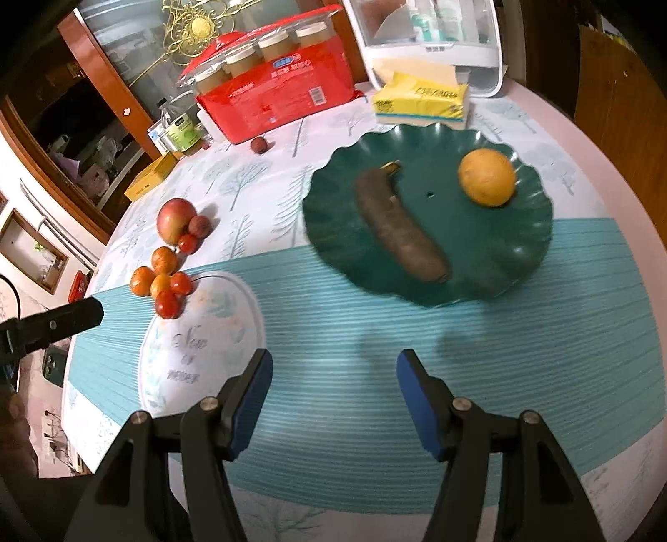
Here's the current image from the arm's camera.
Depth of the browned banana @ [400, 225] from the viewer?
It's roughly 0.183 m from the lens.
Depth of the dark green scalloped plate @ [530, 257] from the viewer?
It's roughly 0.150 m from the lens.
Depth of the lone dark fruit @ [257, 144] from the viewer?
It's roughly 0.374 m from the lens.
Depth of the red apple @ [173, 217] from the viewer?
It's roughly 0.284 m from the lens.
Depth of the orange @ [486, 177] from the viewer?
It's roughly 0.172 m from the lens.
